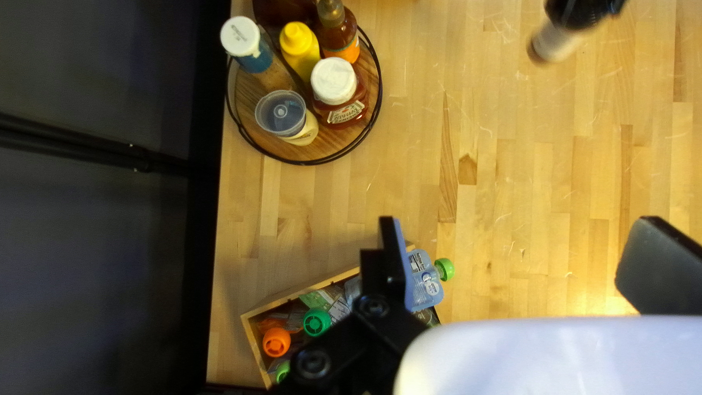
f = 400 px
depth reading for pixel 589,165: 61.9 centimeters
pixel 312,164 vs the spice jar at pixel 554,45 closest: The spice jar at pixel 554,45
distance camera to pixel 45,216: 51.7 centimeters
